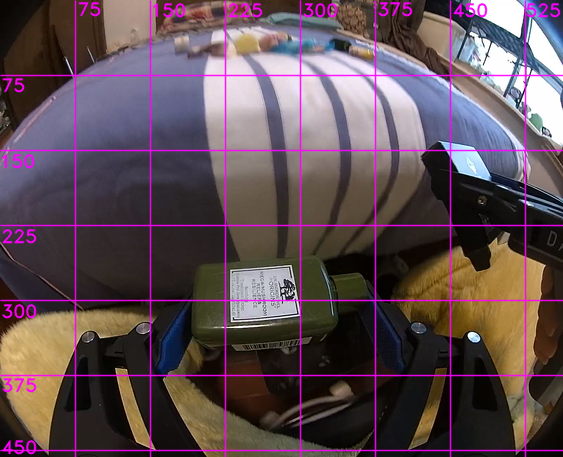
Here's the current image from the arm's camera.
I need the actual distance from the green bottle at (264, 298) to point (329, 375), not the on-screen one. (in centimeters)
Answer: 45.4 centimetres
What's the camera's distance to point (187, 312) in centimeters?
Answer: 8.9 centimetres
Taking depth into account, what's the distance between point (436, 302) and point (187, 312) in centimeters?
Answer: 42.1 centimetres
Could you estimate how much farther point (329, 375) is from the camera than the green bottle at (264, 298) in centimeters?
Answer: 31.3 centimetres
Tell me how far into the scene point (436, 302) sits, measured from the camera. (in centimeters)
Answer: 31.8 centimetres
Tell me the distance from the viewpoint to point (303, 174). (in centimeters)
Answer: 15.8 centimetres
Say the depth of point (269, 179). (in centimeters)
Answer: 15.4 centimetres
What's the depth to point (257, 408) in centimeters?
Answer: 35.6 centimetres
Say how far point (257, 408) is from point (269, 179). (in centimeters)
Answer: 48.8 centimetres
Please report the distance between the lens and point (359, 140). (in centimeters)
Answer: 15.5 centimetres
